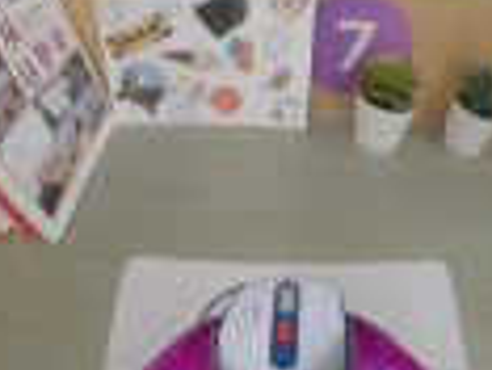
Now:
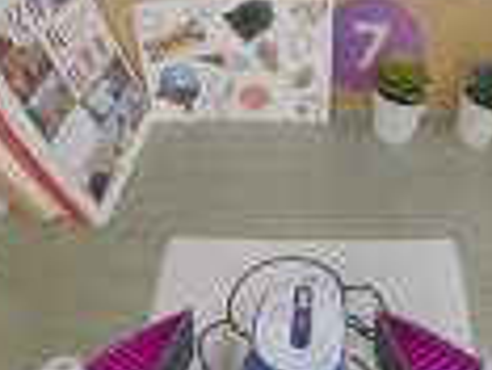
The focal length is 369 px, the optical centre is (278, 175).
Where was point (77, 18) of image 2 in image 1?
[35, 10]
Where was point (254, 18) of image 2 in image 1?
[227, 12]
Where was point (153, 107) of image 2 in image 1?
[115, 109]
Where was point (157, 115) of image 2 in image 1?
[119, 118]
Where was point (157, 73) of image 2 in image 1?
[119, 71]
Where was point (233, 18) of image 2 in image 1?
[204, 12]
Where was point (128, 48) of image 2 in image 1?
[89, 44]
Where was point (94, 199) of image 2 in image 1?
[46, 213]
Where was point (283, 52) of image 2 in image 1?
[258, 50]
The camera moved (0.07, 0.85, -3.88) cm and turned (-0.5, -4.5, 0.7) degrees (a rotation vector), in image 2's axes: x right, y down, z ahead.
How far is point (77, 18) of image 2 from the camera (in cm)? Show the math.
In image 1: (35, 10)
Lens distortion: too large to triangulate
Estimated depth ≈ 30.6 cm
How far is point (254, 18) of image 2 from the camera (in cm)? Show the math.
In image 1: (227, 12)
Lens distortion: too large to triangulate
Estimated depth ≈ 35.1 cm
